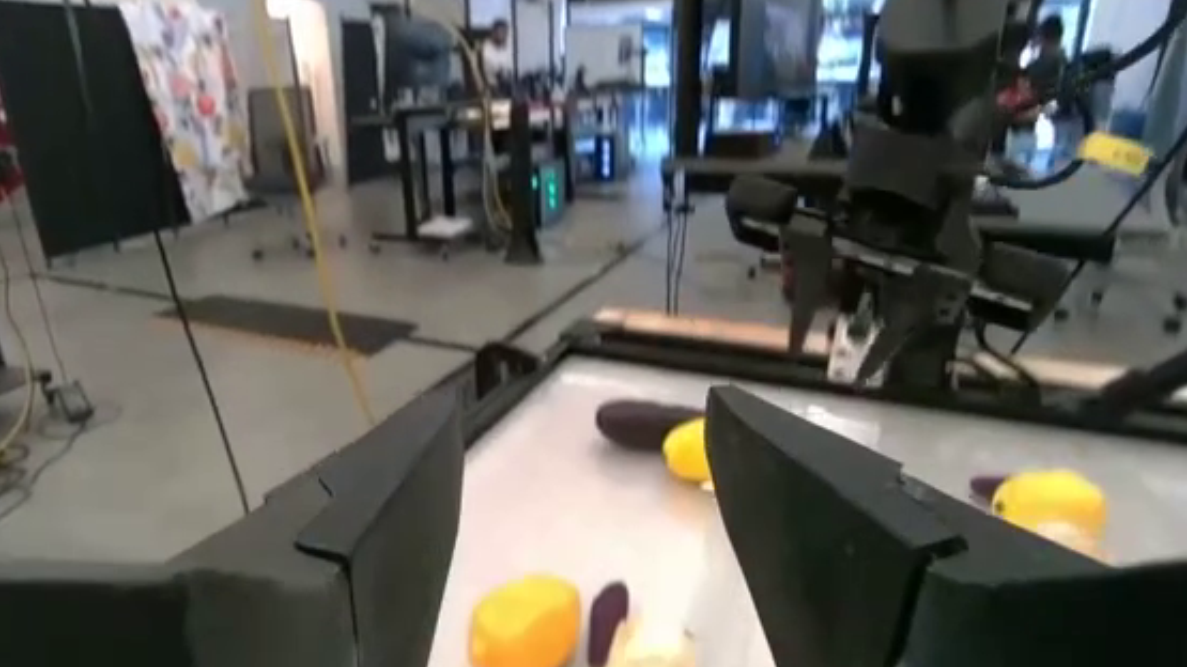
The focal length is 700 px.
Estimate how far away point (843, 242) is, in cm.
41.7
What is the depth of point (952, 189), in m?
0.368
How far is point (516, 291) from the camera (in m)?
3.887
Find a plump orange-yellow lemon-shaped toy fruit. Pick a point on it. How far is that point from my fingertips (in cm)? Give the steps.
Where the fingertips would meet: at (594, 429), depth ≈ 11.0 cm
Plump orange-yellow lemon-shaped toy fruit: at (527, 614), depth ≈ 36.9 cm
Ahead = object depth - fingertip depth = 36.9 - 11.0 = 25.9 cm
Right of the fingertips ≈ -1.1 cm
Down from the fingertips ≈ 14.4 cm
Total distance = √(ahead² + right² + down²) = √(25.9² + (-1.1)² + 14.4²) = 29.7 cm
